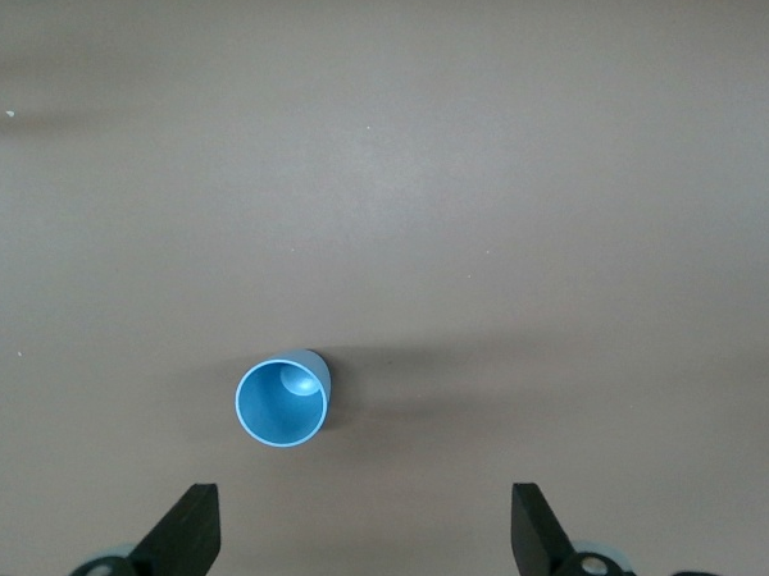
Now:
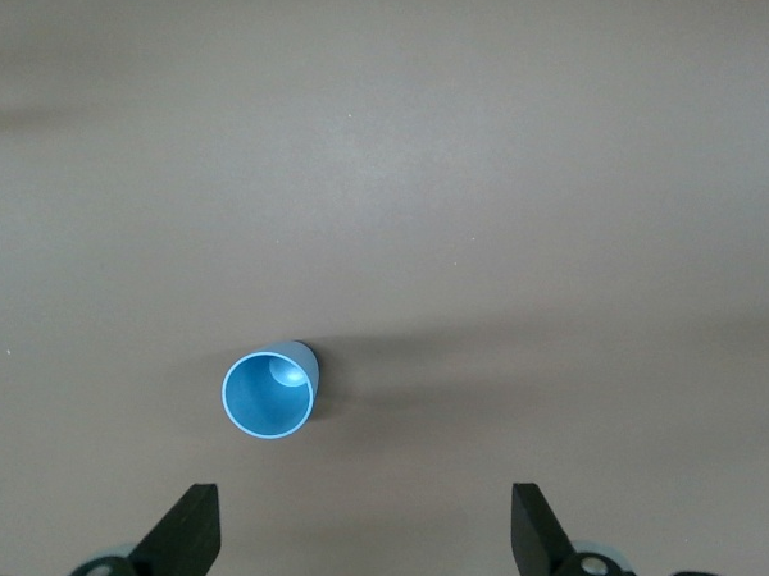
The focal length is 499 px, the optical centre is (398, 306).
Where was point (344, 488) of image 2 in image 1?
[352, 498]
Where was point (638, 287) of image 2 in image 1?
[650, 303]
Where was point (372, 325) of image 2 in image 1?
[385, 336]
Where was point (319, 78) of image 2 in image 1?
[339, 90]
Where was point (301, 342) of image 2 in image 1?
[314, 351]
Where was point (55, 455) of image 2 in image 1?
[63, 459]
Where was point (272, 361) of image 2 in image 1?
[284, 370]
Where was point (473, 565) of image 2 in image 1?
out of view
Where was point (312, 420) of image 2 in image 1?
[324, 429]
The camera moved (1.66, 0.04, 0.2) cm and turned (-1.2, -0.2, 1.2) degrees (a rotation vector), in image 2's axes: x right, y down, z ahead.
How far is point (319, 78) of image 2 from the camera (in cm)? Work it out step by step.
In image 1: (339, 90)
Lens distortion: small
Without the rotation = (339, 90) rotated by (1.2, 0.2, -1.2) degrees = (336, 79)
Parallax in x = 336 - 319 = 17 px
Pixels from centre = 336 - 398 = -62 px
Depth = (focal length · move right - pixels from centre · move ahead) / parallax = (499 · 1.66 - (-62) · 0.2) / 17 = (828.34 - (-12.4)) / 17 = 840.74 / 17 = 49.5 cm
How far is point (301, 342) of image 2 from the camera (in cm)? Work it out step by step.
In image 1: (314, 351)
Lens distortion: small
Without the rotation = (314, 351) rotated by (1.2, 0.2, -1.2) degrees = (317, 342)
Parallax in x = 317 - 301 = 16 px
Pixels from centre = 317 - 398 = -81 px
Depth = (focal length · move right - pixels from centre · move ahead) / parallax = (499 · 1.66 - (-81) · 0.2) / 16 = (828.34 - (-16.2)) / 16 = 844.54 / 16 = 52.8 cm
